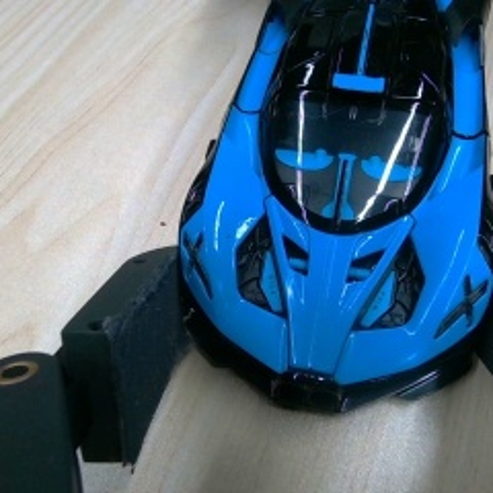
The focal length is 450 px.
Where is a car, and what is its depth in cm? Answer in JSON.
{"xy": [339, 231], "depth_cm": 8.4}
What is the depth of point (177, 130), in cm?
14.1
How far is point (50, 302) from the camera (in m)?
0.114
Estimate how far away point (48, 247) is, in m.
0.122
